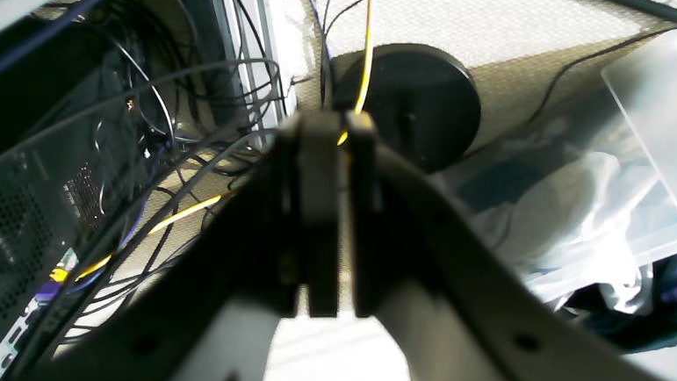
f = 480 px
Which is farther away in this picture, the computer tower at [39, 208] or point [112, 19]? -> point [112, 19]
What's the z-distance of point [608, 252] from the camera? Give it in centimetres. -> 51.0 centimetres
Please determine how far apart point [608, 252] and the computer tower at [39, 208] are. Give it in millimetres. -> 592 millimetres
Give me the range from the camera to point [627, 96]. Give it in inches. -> 24.0 inches
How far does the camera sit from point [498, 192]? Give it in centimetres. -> 68.4 centimetres
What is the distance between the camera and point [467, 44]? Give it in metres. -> 0.660 metres
